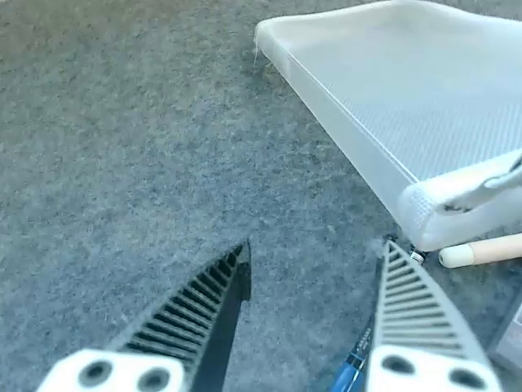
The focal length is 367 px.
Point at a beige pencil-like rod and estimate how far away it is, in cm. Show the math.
Pixel: (489, 249)
Edge pixels: (479, 241), (483, 263)
Size in the image = sqrt((483 - 479)**2 + (263 - 241)**2) = 22 px
Actual size ~ 1.2 cm
Depth = focal length * actual size / size in the image = 367 * 1.2 / 22 = 20.0 cm
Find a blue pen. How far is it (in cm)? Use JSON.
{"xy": [351, 372], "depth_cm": 18.8}
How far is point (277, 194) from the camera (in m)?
0.25
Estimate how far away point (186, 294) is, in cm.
10.2
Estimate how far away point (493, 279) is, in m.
0.20
